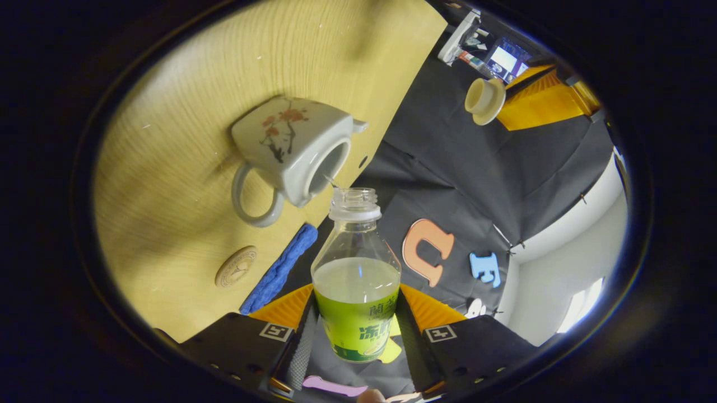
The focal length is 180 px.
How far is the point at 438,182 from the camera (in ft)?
3.508

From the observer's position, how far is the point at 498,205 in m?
1.010

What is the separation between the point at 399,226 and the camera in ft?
2.650

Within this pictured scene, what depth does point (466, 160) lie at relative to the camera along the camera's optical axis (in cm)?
90.7

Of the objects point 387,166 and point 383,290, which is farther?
point 387,166

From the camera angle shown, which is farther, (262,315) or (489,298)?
(489,298)

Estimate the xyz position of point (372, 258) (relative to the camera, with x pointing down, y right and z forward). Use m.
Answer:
(0.035, 0.007, 0.099)

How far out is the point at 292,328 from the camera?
0.206ft

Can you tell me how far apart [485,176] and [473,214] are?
31.7 centimetres

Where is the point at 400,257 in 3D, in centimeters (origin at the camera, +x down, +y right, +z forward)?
(25.9, 17.9, 74.4)

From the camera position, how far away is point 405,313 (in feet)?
0.295

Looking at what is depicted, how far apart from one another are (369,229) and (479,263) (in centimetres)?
120.2

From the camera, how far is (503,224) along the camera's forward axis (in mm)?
1102

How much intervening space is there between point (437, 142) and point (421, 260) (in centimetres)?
73.3

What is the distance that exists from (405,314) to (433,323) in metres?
0.022

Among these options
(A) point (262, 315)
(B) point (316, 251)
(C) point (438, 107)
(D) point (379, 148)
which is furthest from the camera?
(D) point (379, 148)

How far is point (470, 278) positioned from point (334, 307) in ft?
3.620

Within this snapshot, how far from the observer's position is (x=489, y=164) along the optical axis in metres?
0.860

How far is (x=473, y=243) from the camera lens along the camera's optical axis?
97.2cm

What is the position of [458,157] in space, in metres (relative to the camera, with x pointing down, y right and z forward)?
(-0.329, 0.583, 0.913)

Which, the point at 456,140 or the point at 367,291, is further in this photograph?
the point at 456,140

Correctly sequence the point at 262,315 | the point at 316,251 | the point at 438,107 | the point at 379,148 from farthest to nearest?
the point at 379,148 → the point at 438,107 → the point at 316,251 → the point at 262,315

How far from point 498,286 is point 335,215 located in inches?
59.06
